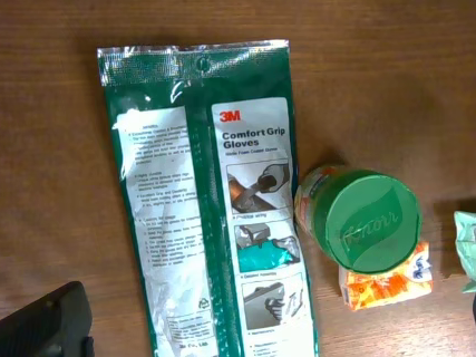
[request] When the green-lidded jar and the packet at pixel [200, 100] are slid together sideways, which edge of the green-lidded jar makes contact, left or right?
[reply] left
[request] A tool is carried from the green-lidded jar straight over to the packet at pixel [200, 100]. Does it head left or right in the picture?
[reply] left
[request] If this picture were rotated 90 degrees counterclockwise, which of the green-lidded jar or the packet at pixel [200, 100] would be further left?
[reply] the packet
